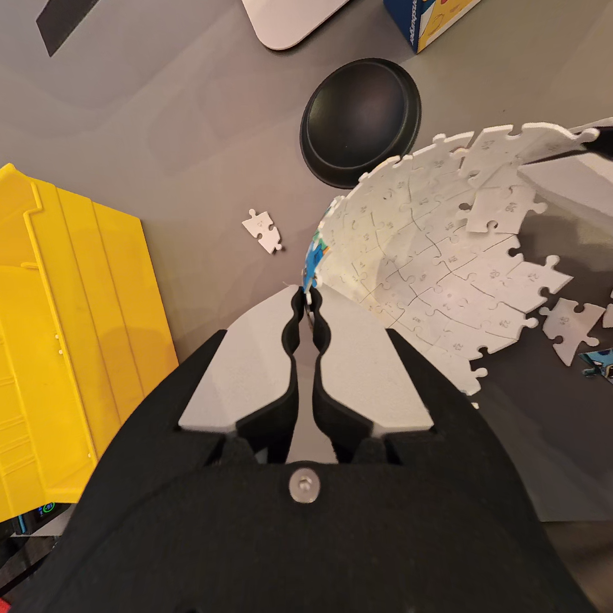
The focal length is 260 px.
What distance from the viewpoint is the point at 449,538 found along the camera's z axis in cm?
4.3

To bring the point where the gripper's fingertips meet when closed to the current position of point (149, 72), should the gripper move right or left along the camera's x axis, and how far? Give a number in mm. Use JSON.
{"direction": "left", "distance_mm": 158}

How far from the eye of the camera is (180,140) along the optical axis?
0.253 meters

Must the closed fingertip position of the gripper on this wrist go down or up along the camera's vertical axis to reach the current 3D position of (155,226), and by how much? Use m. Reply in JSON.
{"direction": "up", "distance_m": 0.075}

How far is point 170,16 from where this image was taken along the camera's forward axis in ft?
0.799

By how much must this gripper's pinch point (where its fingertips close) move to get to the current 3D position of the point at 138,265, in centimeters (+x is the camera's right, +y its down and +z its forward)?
(-17.0, -3.1, 11.7)

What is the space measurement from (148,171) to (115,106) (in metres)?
0.084

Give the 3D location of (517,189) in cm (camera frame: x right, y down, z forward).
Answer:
(11.0, -6.1, 13.4)

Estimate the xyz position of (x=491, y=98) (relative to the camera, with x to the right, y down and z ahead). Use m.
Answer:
(0.122, -0.138, 0.170)

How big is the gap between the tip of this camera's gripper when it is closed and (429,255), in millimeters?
90

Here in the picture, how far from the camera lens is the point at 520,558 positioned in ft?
0.135

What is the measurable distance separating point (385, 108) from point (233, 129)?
13.5 cm

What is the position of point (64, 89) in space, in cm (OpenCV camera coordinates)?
(-28.1, -25.1, 29.8)

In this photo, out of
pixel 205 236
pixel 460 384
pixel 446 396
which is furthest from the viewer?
pixel 205 236

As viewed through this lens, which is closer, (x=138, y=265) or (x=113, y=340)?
(x=113, y=340)

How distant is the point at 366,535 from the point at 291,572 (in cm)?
1.3

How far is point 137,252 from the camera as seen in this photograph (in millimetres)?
262

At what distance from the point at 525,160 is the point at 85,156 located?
412mm

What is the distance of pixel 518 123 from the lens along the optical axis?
0.547ft

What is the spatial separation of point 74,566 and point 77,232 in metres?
0.247

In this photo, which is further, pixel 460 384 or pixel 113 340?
pixel 113 340

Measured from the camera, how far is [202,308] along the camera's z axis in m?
0.264

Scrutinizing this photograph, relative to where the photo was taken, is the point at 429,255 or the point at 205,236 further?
the point at 205,236

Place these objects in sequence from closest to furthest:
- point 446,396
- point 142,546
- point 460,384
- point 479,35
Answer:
1. point 142,546
2. point 446,396
3. point 460,384
4. point 479,35

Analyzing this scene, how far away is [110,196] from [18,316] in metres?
0.184

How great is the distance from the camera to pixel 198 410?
0.066m

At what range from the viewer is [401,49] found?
18.4cm
